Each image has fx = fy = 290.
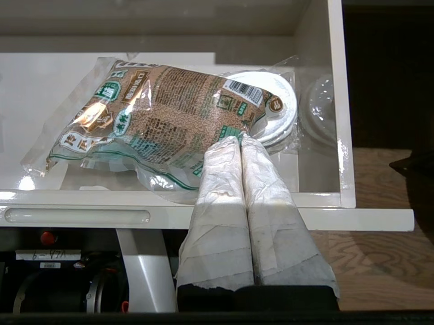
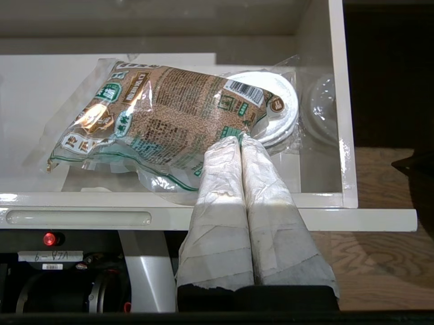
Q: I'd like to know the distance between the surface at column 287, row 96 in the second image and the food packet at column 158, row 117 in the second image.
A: In the real scene, the surface at column 287, row 96 in the second image and the food packet at column 158, row 117 in the second image are separated by 12.8 cm, point to point.
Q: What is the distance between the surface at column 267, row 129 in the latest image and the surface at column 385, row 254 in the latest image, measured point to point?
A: A string stretched from the surface at column 267, row 129 in the latest image to the surface at column 385, row 254 in the latest image would measure 68.3 cm.
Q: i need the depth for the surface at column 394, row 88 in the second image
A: Judging by eye, the surface at column 394, row 88 in the second image is 84.8 cm from the camera.
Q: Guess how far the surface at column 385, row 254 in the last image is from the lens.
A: The depth of the surface at column 385, row 254 in the last image is 78.1 cm.
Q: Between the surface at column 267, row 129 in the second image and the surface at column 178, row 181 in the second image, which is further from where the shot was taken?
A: Between the surface at column 178, row 181 in the second image and the surface at column 267, row 129 in the second image, the object deeper in the scene is the surface at column 267, row 129 in the second image.
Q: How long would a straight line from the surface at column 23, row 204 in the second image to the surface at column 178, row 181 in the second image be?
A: The surface at column 23, row 204 in the second image and the surface at column 178, row 181 in the second image are 10.8 cm apart.
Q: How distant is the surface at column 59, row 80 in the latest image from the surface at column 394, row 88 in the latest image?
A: Straight-line distance, the surface at column 394, row 88 in the latest image to the surface at column 59, row 80 in the latest image: 86.7 cm.
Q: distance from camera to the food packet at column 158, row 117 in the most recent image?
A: The range from the camera to the food packet at column 158, row 117 in the most recent image is 26.8 cm.
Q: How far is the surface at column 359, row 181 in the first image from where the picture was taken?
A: Seen from the camera, the surface at column 359, row 181 in the first image lies at a depth of 81.9 cm.
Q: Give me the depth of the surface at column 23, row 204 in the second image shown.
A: Seen from the camera, the surface at column 23, row 204 in the second image shown lies at a depth of 19.7 cm.
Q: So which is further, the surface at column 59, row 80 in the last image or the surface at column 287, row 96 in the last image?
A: Of the surface at column 59, row 80 in the last image and the surface at column 287, row 96 in the last image, the camera is farther from the surface at column 59, row 80 in the last image.
